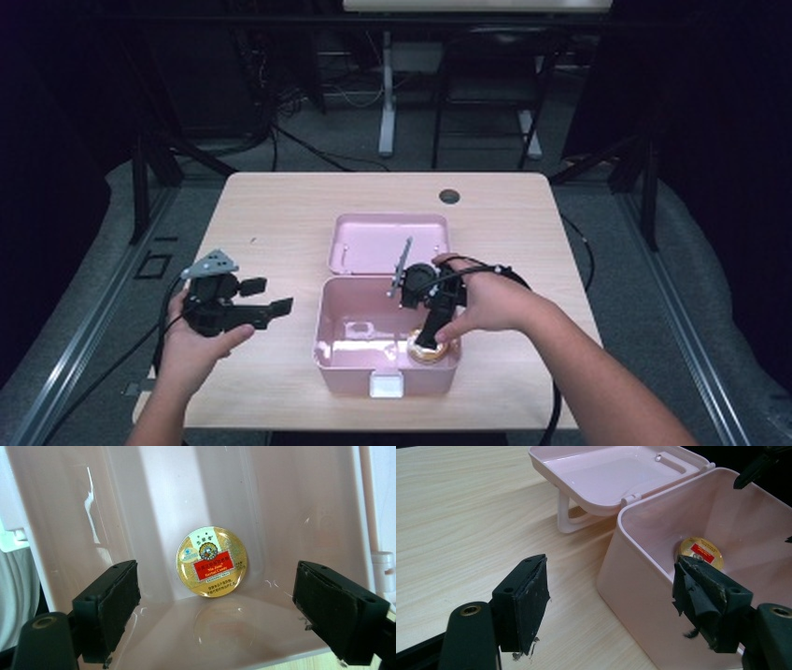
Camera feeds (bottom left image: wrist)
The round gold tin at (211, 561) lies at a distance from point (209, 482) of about 86 mm.
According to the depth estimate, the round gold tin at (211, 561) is 197 mm from the camera.
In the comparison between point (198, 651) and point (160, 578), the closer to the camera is point (198, 651).
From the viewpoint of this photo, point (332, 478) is 111 mm away.
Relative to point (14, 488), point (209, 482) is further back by 128 mm.
